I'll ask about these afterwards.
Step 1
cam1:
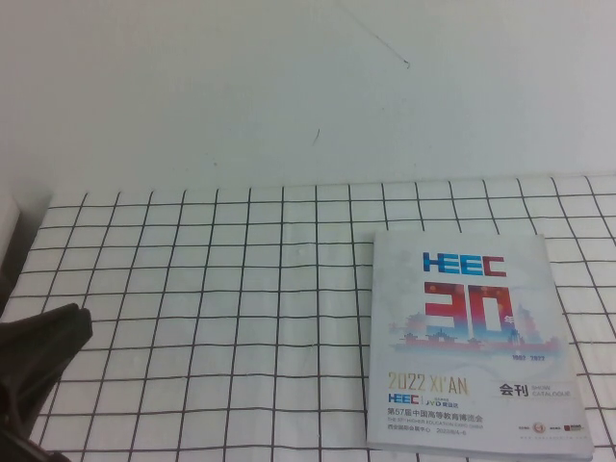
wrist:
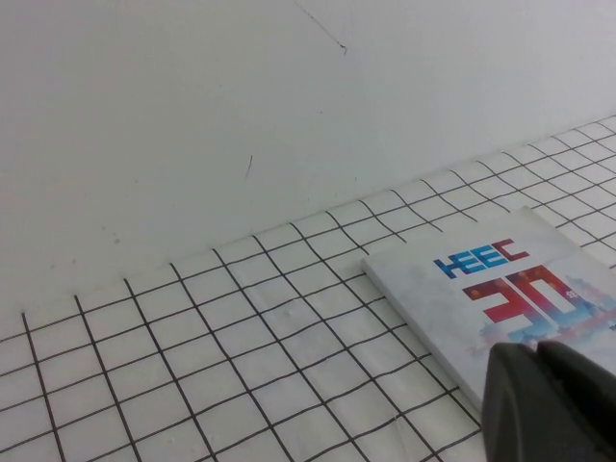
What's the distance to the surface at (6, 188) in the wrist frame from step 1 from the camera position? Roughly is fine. 486 mm
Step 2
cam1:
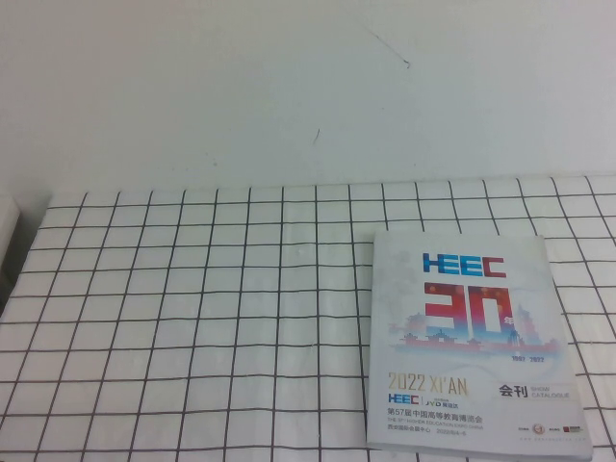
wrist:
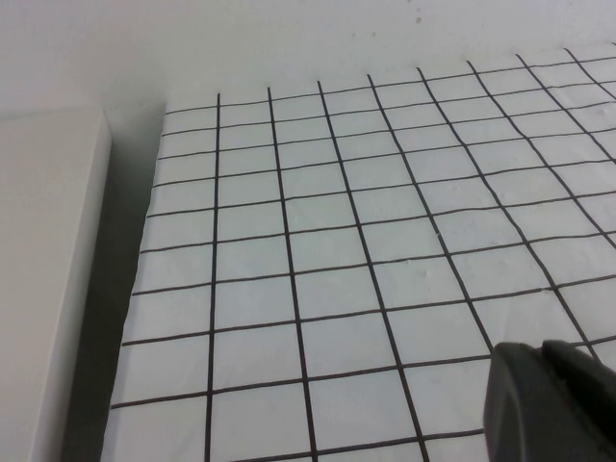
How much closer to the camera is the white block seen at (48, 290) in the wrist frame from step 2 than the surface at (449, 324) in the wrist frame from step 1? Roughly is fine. 160 mm
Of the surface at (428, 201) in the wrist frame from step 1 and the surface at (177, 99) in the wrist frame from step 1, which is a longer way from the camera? the surface at (428, 201) in the wrist frame from step 1
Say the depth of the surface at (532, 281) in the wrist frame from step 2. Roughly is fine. 342 mm
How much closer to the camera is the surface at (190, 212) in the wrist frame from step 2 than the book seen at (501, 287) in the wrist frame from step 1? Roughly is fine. 149 mm
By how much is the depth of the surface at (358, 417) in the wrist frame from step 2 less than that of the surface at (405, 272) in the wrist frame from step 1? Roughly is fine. 313 mm
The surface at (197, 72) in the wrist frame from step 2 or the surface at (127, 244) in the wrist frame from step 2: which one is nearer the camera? the surface at (197, 72) in the wrist frame from step 2
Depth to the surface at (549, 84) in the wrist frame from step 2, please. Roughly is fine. 528 mm
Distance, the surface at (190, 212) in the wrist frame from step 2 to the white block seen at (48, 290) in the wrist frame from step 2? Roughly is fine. 108 mm
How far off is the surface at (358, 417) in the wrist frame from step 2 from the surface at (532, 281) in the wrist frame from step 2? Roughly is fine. 138 mm
